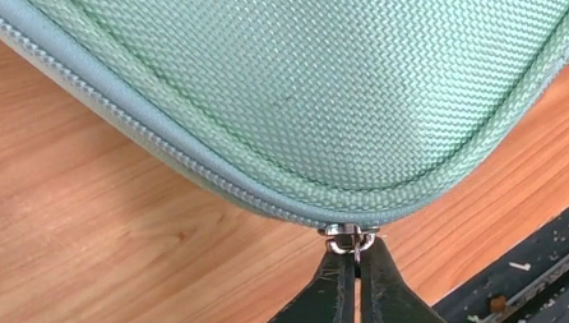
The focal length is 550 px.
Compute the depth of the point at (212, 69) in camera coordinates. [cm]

Approximately 10.9 centimetres.

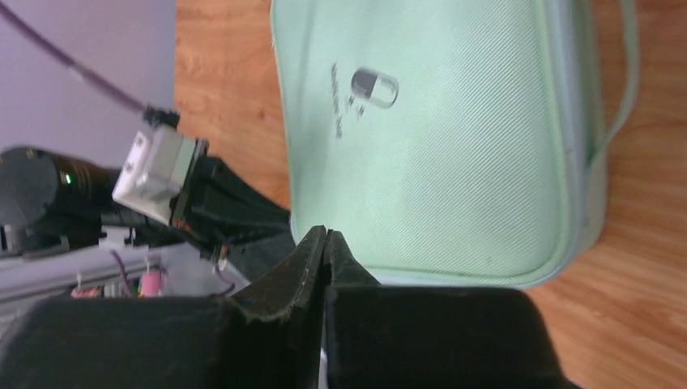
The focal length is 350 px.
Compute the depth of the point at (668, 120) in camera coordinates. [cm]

Approximately 19.9 centimetres.

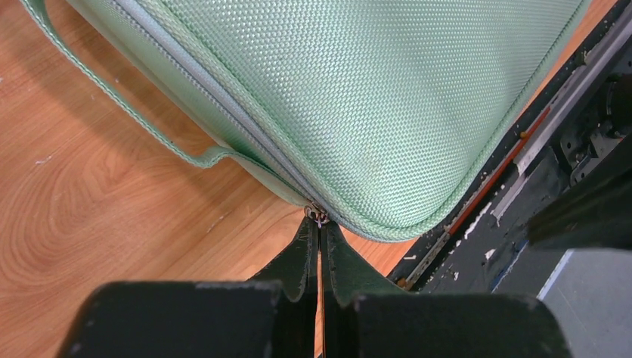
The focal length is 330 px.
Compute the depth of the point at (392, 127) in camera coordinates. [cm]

Approximately 12.2 centimetres.

